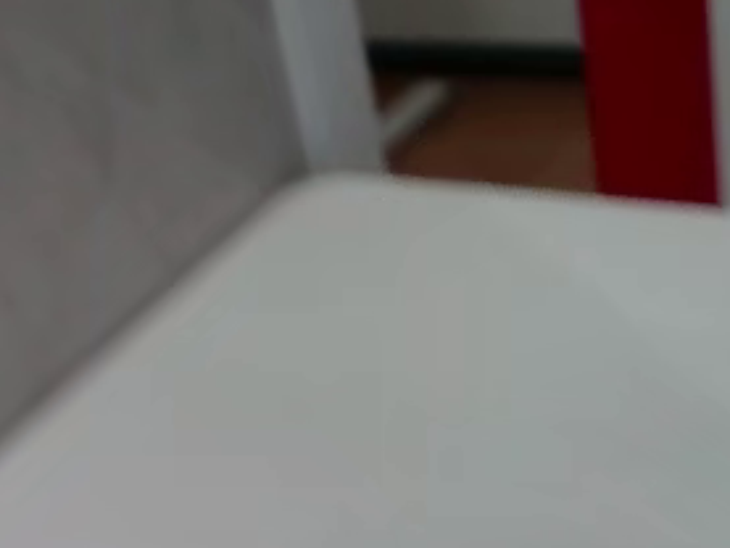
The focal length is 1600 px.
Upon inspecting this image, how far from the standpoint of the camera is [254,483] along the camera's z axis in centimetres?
60.3

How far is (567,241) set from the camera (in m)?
0.723

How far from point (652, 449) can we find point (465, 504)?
7.0 cm

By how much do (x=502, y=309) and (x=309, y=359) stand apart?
8.4 centimetres

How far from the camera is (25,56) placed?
65.1cm

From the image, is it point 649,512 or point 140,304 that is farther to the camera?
point 140,304

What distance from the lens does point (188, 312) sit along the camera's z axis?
2.383 feet

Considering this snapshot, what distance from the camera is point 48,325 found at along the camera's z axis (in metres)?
0.678

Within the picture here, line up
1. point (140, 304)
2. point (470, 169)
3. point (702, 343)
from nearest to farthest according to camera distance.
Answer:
point (702, 343) → point (140, 304) → point (470, 169)

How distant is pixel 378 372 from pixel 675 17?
42.77 inches

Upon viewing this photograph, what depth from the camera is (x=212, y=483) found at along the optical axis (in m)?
0.607

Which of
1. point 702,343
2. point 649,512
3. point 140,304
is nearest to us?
point 649,512

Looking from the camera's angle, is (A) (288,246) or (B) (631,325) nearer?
(B) (631,325)

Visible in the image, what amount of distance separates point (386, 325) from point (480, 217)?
3.72 inches

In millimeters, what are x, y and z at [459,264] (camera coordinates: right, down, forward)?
(42, -4, 722)

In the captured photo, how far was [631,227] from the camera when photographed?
723 mm

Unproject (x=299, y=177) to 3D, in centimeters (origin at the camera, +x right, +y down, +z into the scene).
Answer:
(-3.4, -5.0, 83.6)

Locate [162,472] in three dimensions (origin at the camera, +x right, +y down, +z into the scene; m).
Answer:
(-0.079, 0.078, 0.618)

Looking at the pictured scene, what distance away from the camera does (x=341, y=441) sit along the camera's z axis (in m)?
0.618

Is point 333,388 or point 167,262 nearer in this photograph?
point 333,388

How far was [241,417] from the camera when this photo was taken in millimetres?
645

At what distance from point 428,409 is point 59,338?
0.169 metres

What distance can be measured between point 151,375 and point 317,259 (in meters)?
0.108
